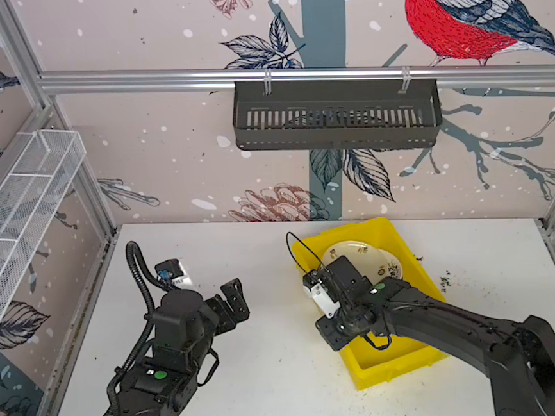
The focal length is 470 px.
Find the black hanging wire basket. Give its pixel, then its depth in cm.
(272, 115), 96.9 cm
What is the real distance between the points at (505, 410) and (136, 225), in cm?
104.1
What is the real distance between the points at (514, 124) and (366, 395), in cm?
70.6
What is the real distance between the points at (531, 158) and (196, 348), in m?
0.943
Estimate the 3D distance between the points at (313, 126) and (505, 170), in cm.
50.2
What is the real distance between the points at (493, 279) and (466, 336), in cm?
61.8
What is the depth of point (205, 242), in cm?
123.5
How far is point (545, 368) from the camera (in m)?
0.563
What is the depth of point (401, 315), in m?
0.654
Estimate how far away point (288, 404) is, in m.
0.924
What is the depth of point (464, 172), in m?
1.181
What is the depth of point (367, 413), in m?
0.912
